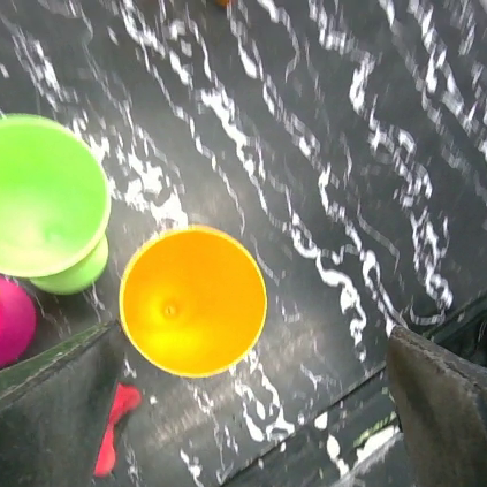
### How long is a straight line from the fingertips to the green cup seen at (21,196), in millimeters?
210 millimeters

